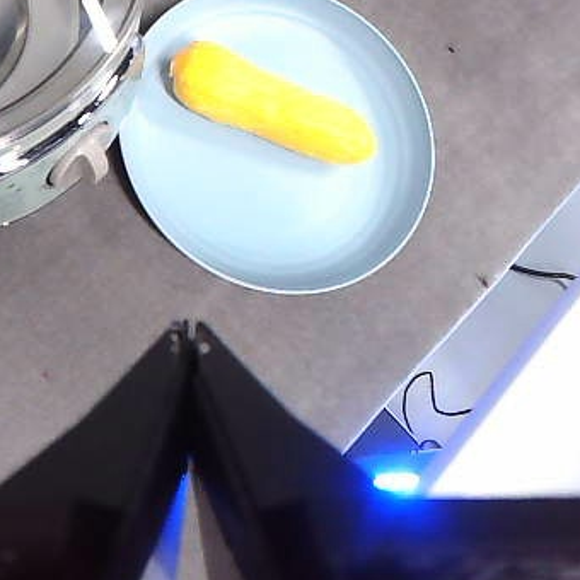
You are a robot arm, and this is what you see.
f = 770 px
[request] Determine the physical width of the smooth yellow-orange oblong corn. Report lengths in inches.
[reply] 1.5 inches
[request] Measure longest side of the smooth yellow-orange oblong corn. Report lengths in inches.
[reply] 5.4 inches
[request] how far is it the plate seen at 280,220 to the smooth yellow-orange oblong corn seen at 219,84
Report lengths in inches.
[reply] 3.6 inches
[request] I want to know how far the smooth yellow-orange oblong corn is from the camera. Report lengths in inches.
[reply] 18.2 inches
